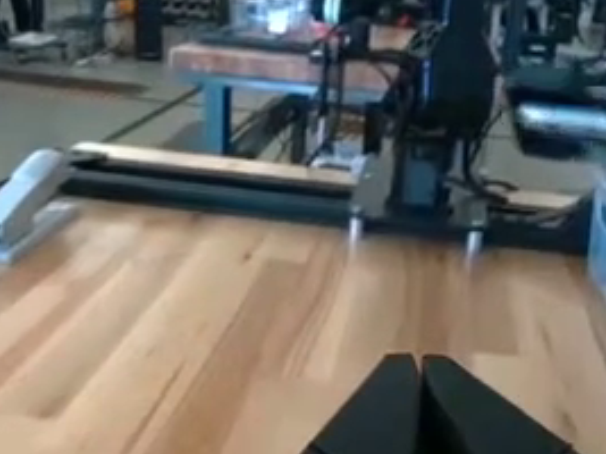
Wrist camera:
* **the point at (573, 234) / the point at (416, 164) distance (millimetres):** 156
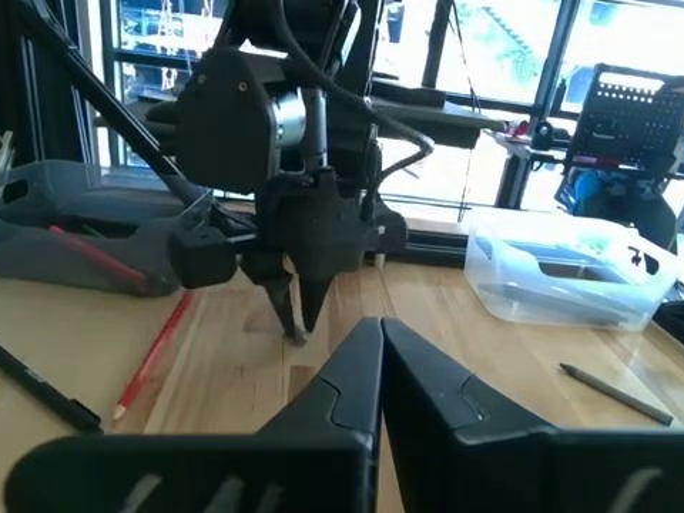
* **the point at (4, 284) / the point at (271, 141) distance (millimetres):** 334
